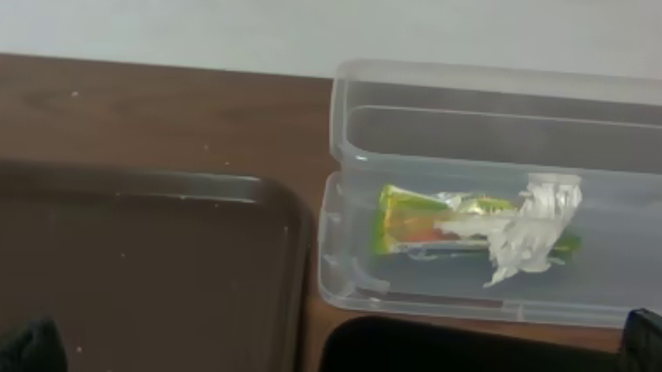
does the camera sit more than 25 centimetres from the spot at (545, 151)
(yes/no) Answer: Yes
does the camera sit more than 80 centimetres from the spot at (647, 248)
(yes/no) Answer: No
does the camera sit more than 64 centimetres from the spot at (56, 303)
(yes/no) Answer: No
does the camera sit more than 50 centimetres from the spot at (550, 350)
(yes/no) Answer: No
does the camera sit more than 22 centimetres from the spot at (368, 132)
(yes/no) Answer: Yes
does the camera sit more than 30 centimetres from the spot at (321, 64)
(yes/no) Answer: Yes
